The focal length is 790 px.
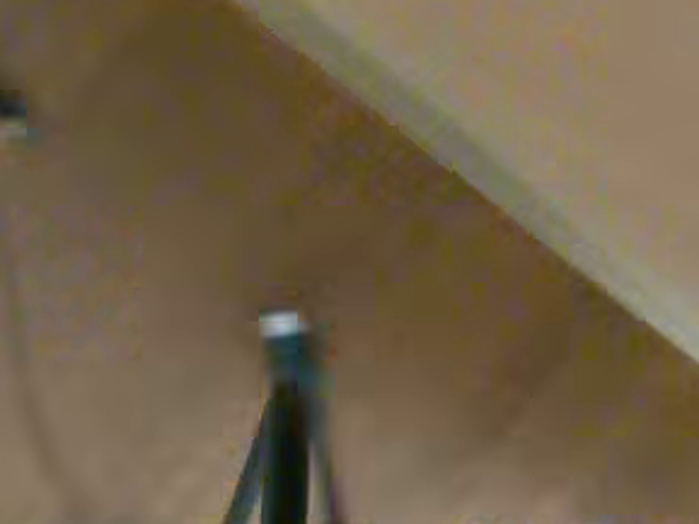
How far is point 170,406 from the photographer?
1.173 ft

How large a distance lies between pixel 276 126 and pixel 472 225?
0.108m

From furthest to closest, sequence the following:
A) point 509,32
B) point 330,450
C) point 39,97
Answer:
1. point 39,97
2. point 330,450
3. point 509,32

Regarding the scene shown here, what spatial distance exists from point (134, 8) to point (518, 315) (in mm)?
254

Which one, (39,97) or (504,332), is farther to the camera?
(39,97)

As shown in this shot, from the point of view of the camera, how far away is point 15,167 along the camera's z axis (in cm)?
39.6

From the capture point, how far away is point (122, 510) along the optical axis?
13.57 inches

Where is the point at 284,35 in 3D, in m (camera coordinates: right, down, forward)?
(-0.034, -0.114, 0.407)

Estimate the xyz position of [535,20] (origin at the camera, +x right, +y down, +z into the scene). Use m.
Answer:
(0.061, -0.079, 0.271)

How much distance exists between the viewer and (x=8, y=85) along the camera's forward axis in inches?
16.11

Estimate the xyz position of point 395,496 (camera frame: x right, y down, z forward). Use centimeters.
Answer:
(2.0, 10.4, 34.2)

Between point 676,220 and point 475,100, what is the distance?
0.310ft

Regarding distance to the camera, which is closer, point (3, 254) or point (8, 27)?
point (3, 254)

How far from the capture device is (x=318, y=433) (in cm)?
35.1

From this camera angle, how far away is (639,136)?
27.8 centimetres

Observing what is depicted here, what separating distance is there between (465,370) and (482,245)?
2.36 inches

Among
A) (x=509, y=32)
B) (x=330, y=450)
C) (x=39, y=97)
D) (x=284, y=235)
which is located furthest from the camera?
(x=39, y=97)

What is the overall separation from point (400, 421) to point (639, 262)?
0.123 meters

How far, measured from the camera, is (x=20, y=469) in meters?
0.352

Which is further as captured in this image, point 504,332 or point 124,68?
point 124,68

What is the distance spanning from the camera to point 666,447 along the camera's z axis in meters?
0.344

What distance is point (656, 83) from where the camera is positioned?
0.252 metres

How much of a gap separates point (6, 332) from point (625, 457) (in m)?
0.293
